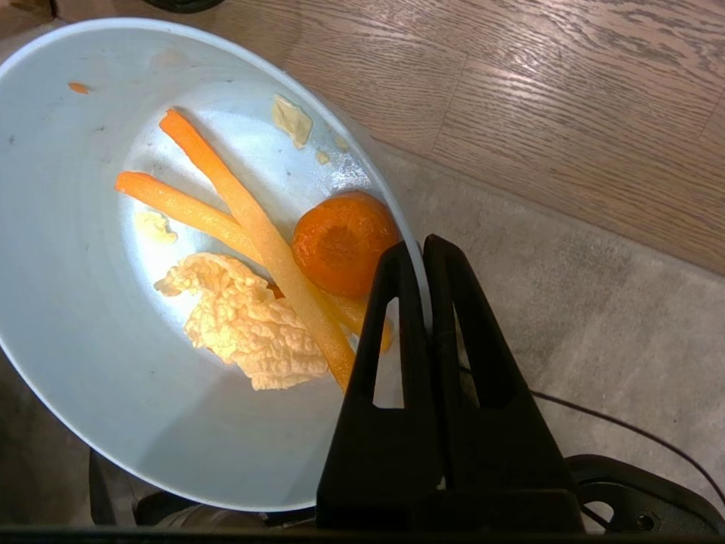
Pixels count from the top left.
> distance camera the spot at pixel x=423, y=110
Answer in a sentence.
The camera sees the spot at pixel x=423, y=110 at a depth of 652 millimetres.
> Distance of the spot at pixel x=437, y=94 from the lens? Answer in a sentence.
The spot at pixel x=437, y=94 is at a depth of 644 millimetres.
> Range to the spot at pixel x=402, y=32? Answer in a sentence.
Measured from the camera, the spot at pixel x=402, y=32 is 635 millimetres away.
